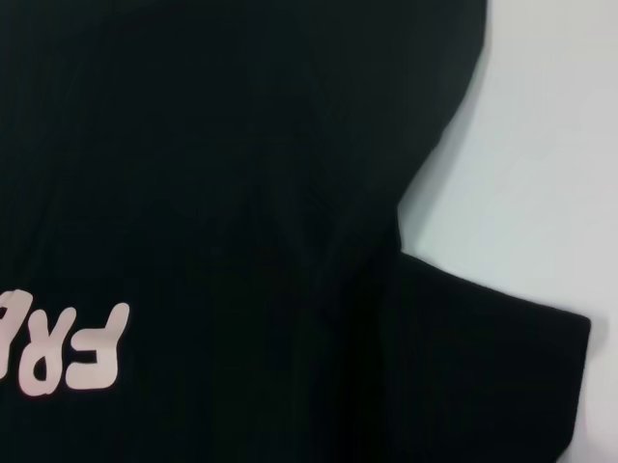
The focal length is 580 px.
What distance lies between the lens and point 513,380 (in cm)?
22.2

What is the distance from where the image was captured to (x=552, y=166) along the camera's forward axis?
252 mm

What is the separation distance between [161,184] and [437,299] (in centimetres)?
18.0

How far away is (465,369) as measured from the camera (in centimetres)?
23.0

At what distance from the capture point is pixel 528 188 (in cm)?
25.2

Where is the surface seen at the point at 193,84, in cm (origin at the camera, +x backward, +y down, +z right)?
(-36.8, -9.4, -7.6)

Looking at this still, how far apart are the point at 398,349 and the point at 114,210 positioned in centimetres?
19.7

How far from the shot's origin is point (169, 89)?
376 mm

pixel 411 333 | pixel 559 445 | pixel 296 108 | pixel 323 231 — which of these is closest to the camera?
pixel 559 445

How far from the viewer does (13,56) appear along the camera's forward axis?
0.472 meters

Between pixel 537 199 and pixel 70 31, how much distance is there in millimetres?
374

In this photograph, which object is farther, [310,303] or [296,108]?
[296,108]

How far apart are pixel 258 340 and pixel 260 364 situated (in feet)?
0.038

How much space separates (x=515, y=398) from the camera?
21.9 cm

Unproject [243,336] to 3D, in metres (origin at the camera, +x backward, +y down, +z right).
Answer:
(-0.276, 0.049, -0.034)

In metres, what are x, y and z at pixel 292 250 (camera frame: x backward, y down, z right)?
(-0.286, 0.008, -0.011)

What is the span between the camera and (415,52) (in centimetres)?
30.7

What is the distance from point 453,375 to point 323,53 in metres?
0.195

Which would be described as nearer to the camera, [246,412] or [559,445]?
[559,445]

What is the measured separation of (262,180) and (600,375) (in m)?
0.183

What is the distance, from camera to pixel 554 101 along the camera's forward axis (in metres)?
0.264

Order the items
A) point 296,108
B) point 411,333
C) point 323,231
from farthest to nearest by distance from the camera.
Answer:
point 296,108, point 323,231, point 411,333

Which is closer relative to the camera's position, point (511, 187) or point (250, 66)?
point (511, 187)
